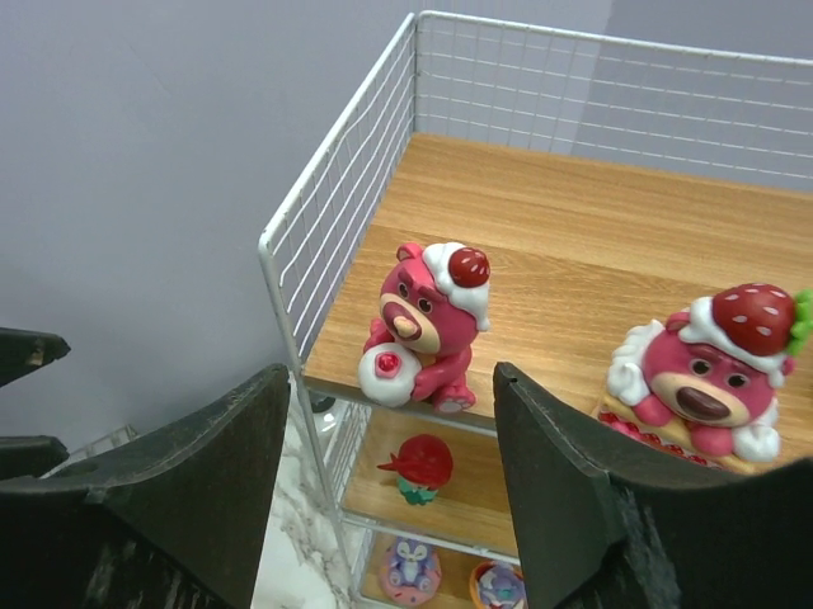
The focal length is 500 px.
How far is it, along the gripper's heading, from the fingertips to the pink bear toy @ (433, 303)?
It's 0.018 m.
